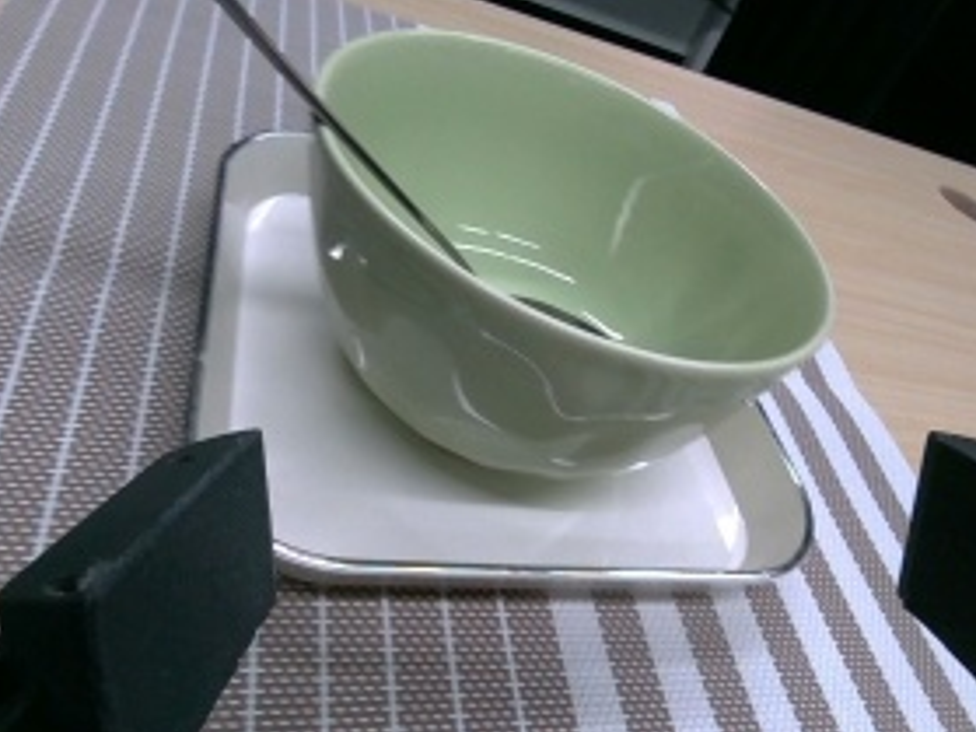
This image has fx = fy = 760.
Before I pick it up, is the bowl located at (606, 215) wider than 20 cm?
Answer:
No
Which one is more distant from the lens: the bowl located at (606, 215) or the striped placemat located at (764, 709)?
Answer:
The bowl
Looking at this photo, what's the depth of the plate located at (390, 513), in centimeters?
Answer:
16.9 cm
